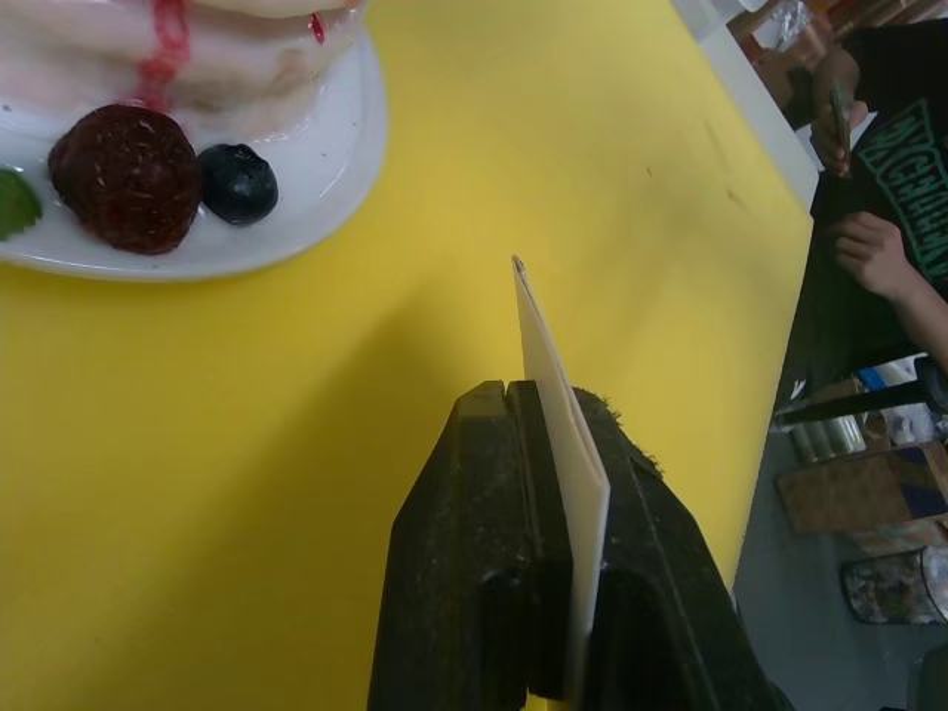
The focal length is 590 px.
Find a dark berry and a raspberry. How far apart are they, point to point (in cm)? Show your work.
Dark berry: at (239, 181), depth ≈ 8.9 cm
Raspberry: at (131, 177), depth ≈ 7.5 cm
Offset across the image ≈ 0.9 cm
Depth offset = 8.9 - 7.5 = 1.4 cm
Distance = √(offset across the image² + depth offset²) = √(0.9² + 1.4²) = 1.7 cm
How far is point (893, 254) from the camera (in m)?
0.803
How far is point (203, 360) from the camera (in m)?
0.096
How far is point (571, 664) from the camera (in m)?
0.061
